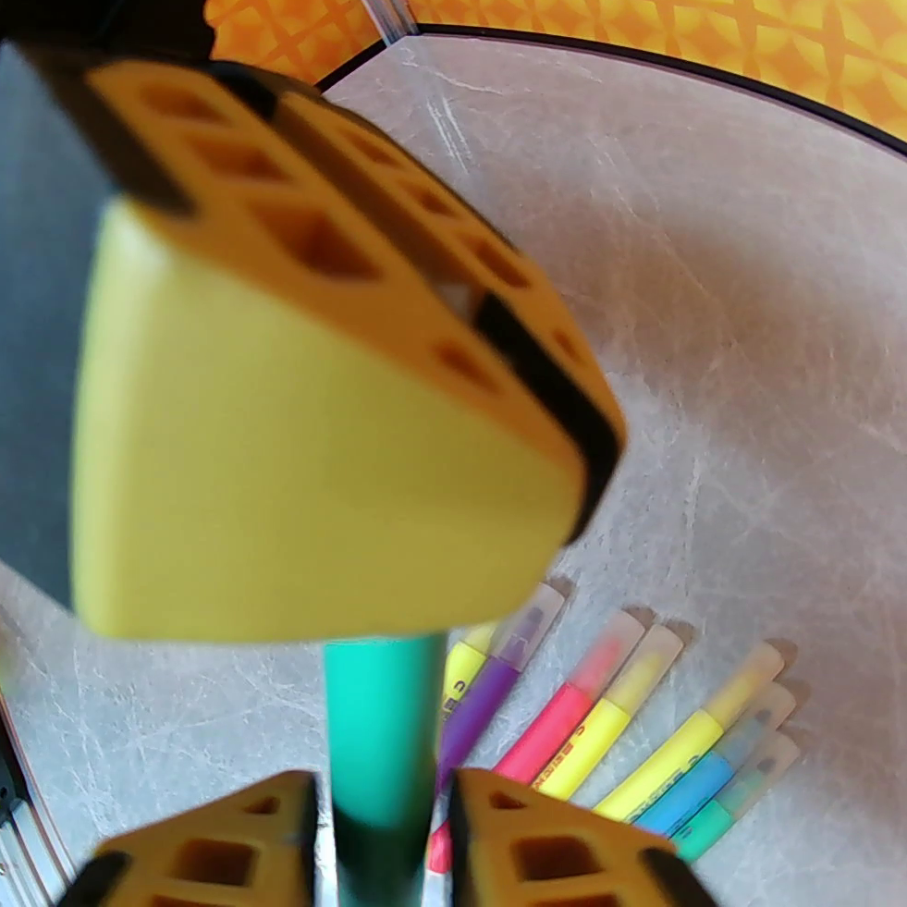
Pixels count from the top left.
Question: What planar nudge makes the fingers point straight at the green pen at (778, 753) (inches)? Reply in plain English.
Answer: You'd go 6.0 inches right and 3.5 inches down.

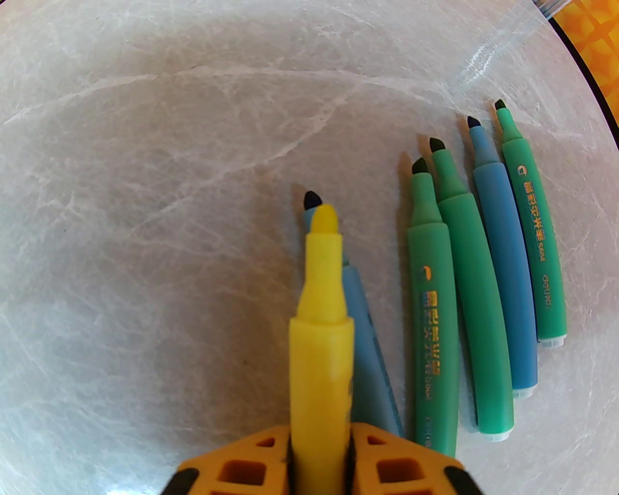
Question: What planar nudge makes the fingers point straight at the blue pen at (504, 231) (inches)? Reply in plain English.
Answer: You'd go 2.8 inches right and 1.9 inches up.

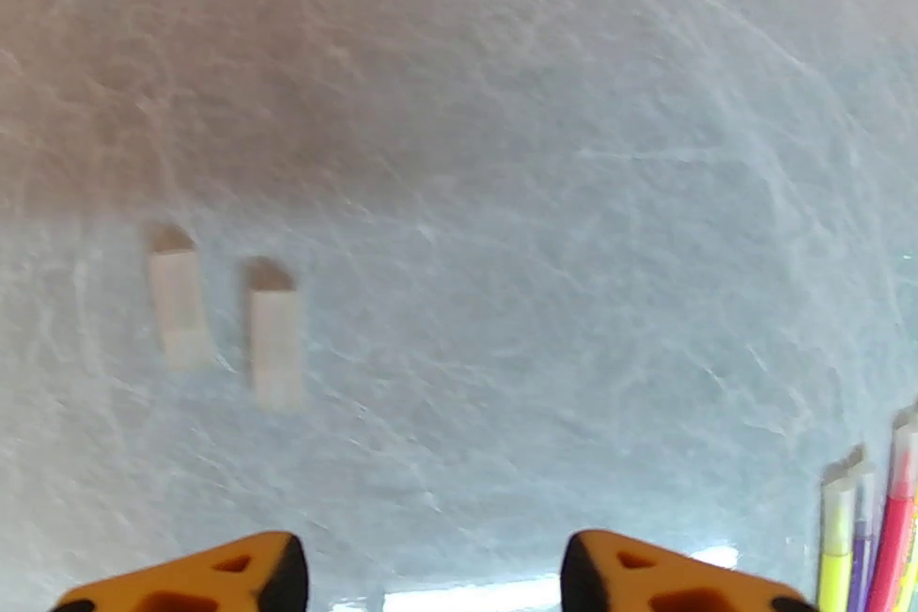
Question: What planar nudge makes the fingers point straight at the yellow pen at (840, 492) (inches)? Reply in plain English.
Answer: You'd go 7.6 inches right and 4.4 inches down.

